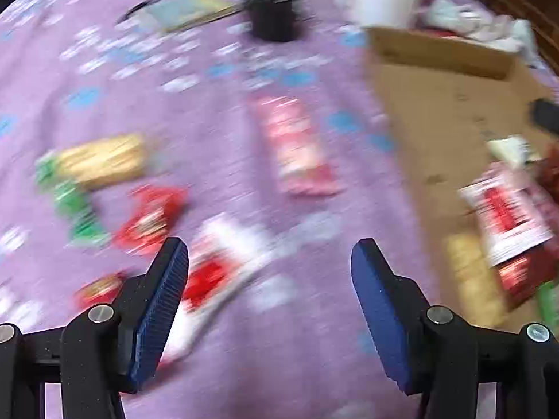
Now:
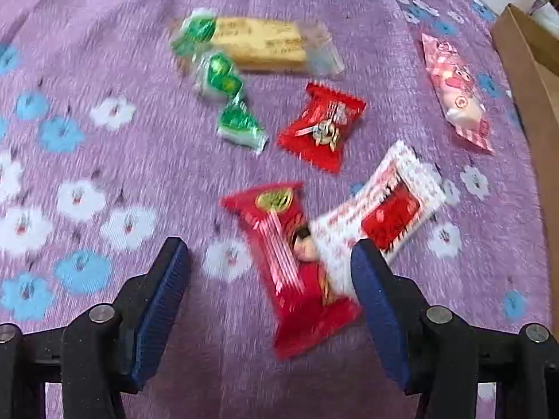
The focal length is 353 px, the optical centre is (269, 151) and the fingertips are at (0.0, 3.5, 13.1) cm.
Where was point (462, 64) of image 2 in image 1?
[299, 115]
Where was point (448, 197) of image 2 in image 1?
[280, 250]
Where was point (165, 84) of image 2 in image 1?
[41, 213]
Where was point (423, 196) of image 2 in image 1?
[245, 257]
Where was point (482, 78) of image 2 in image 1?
[333, 118]
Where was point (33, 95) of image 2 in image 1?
out of view
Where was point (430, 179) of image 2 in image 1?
[255, 239]
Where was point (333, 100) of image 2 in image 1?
[159, 195]
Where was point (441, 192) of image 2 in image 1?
[271, 247]
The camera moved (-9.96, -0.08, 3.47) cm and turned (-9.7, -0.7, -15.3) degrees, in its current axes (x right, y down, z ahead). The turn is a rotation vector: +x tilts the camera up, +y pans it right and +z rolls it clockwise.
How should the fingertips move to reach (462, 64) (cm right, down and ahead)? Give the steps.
In image 1: (299, 115)
Lens distortion: too large to triangulate
Depth ≈ 21.4 cm
Right of the camera ≈ 13.4 cm
Down from the camera ≈ -6.1 cm
Offset = (right, down, depth) − fingertips = (13.4, -6.1, 21.4) − (0.0, 3.5, 13.1) = (13.4, -9.6, 8.3) cm
Between the fingers? no
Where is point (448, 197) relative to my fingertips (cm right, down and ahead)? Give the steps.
In image 1: (280, 250)
Lens distortion: too large to triangulate
Depth ≈ 17.1 cm
Right of the camera ≈ 9.6 cm
Down from the camera ≈ 2.5 cm
Offset = (right, down, depth) − fingertips = (9.6, 2.5, 17.1) − (0.0, 3.5, 13.1) = (9.6, -1.0, 4.0) cm
Between the fingers? no
